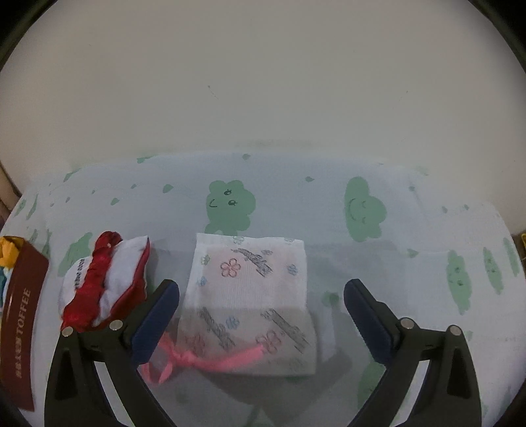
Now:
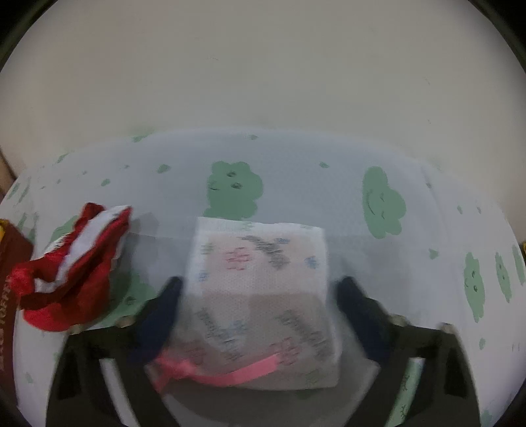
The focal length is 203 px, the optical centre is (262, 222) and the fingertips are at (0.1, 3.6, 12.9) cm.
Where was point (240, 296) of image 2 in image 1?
[233, 298]
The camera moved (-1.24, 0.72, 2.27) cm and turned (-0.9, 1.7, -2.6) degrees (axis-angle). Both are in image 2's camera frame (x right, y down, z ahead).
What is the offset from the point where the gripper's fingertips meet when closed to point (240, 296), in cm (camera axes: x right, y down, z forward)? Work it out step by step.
Same point in image 1: (233, 298)
Lens distortion: too large to triangulate
Estimated depth ~ 9.3 cm
Right of the camera ~ -1.1 cm
Down from the camera ~ 3.6 cm
From the fingertips = (right, down, depth) - fingertips = (-1.1, 3.6, 9.3) - (0.1, 3.6, 12.9) = (-1.2, 0.0, -3.6) cm
Would the fingertips close on that exact spot? maybe
